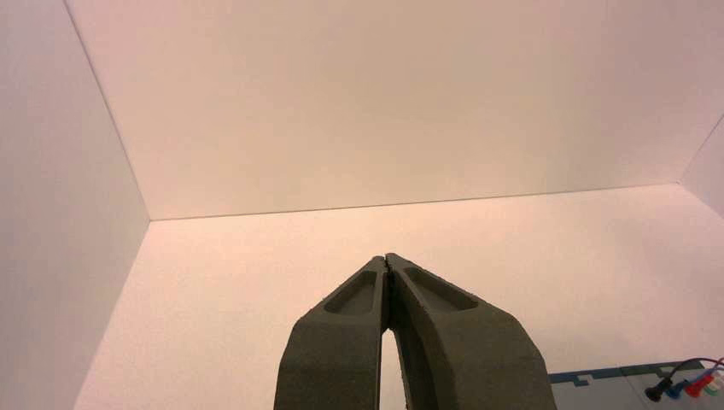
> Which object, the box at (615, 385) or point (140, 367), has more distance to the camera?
point (140, 367)
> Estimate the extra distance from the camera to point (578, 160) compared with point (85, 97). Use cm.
25.4 centimeters
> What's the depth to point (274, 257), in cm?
61.1 centimeters
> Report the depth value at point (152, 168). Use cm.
59.2 centimeters
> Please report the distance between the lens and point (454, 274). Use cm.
59.8 centimeters
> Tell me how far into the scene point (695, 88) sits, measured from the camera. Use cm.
66.4 centimeters
